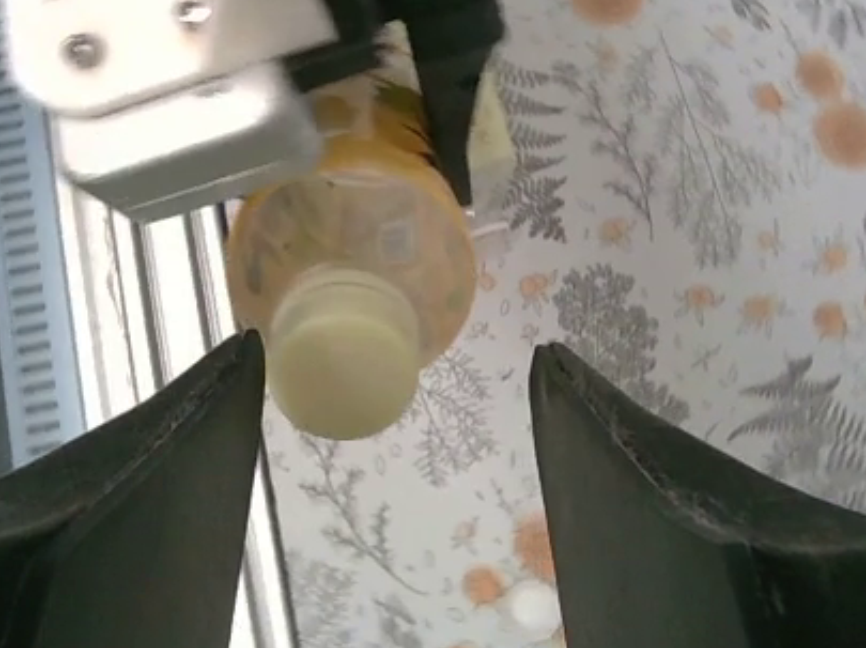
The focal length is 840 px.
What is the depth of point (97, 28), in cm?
13.8
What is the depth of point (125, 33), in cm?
13.7
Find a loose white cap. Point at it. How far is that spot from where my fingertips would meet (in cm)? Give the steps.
Where the fingertips would meet: pixel (396, 357), depth ≈ 14.9 cm
Loose white cap: pixel (531, 604), depth ≈ 44.4 cm
Ahead = object depth − fingertip depth = 44.4 − 14.9 = 29.5 cm
Right of the fingertips ≈ 6.8 cm
Down from the fingertips ≈ 16.9 cm
Total distance = √(ahead² + right² + down²) = √(29.5² + 6.8² + 16.9²) = 34.7 cm
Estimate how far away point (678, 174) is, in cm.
50.3
